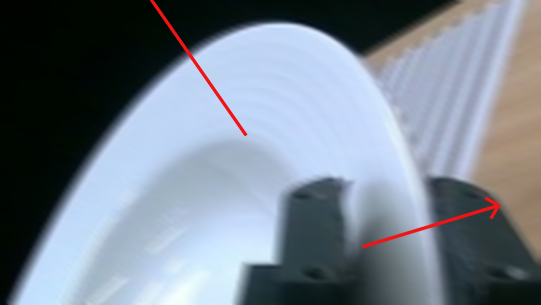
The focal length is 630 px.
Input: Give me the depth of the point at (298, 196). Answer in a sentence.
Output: I'd say 97mm.
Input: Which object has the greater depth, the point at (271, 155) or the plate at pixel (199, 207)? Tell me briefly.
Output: Probably the plate at pixel (199, 207).
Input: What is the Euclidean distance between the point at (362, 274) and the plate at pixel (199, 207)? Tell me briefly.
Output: Around 113mm, point to point.
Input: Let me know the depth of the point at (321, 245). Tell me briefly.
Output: Depth: 82mm.
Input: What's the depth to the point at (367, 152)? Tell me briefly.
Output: Approximately 99mm.
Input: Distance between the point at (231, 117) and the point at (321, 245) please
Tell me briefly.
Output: Straight line: 101mm.
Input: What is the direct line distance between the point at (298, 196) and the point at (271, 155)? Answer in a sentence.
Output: It's about 69mm.
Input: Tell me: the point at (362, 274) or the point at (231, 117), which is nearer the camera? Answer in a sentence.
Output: I'd say the point at (362, 274).
